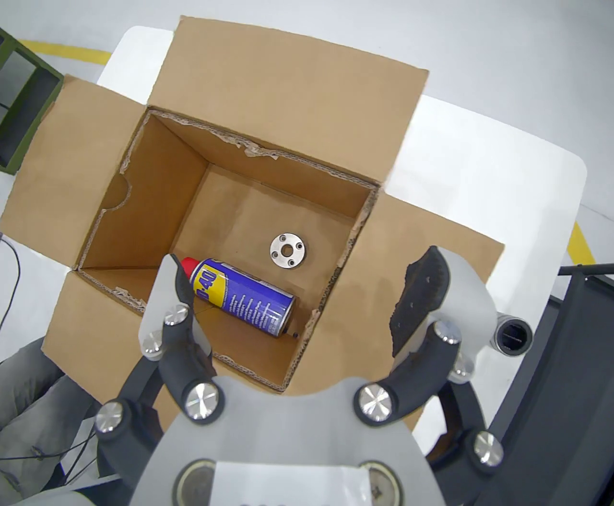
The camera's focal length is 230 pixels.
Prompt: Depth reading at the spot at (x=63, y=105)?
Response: Approximately 268 millimeters

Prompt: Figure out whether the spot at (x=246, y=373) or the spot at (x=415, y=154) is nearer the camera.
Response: The spot at (x=246, y=373)

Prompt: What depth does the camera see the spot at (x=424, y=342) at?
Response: Approximately 70 millimeters

